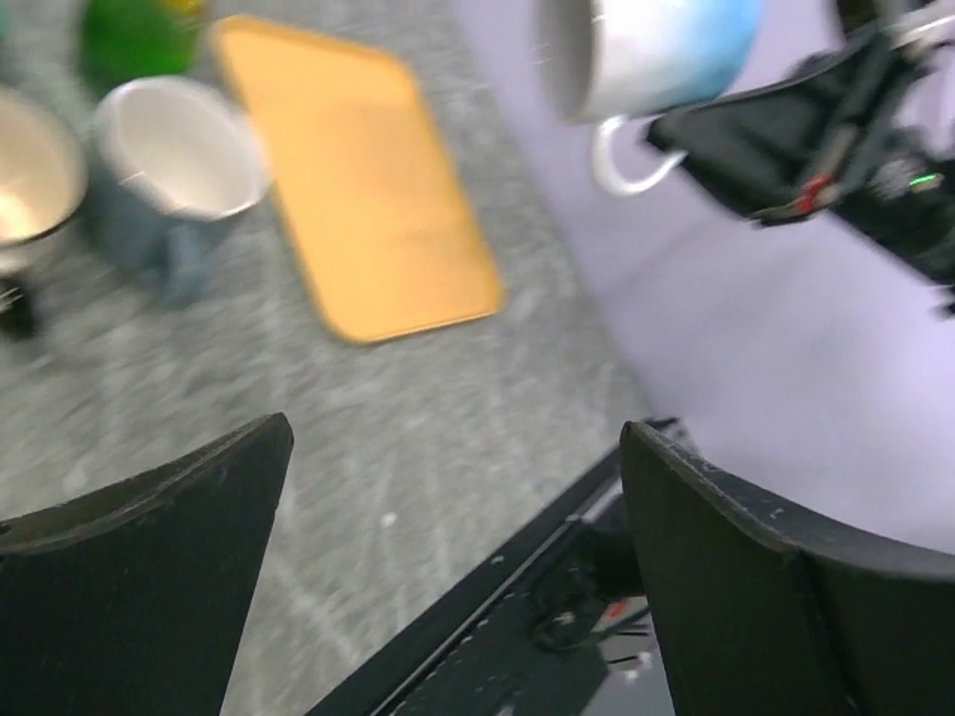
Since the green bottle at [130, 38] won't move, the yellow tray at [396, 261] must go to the left in the image to meet it.
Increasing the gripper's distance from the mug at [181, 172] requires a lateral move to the right.
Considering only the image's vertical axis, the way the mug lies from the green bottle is down.
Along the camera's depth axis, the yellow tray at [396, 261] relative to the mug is farther.
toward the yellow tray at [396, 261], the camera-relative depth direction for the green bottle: farther
